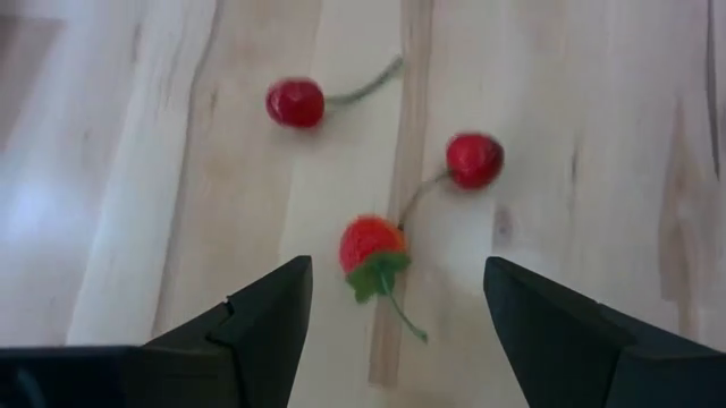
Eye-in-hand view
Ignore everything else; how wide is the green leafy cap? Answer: Approximately 2.5 centimeters
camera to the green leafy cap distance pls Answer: Approximately 13.8 centimeters
